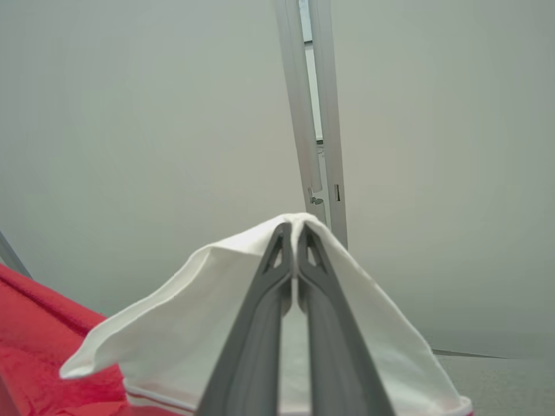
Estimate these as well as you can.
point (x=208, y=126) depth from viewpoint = 21.8in
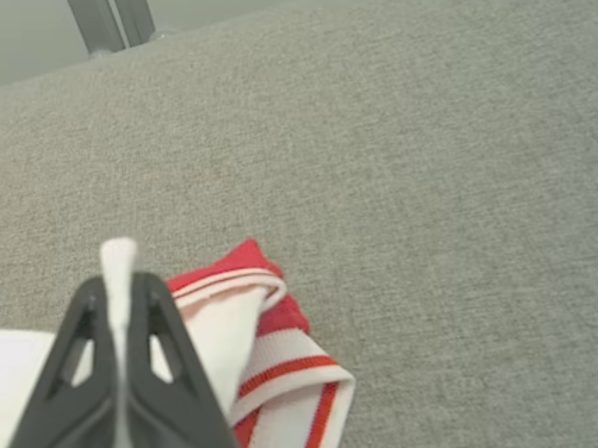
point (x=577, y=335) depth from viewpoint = 7.9in
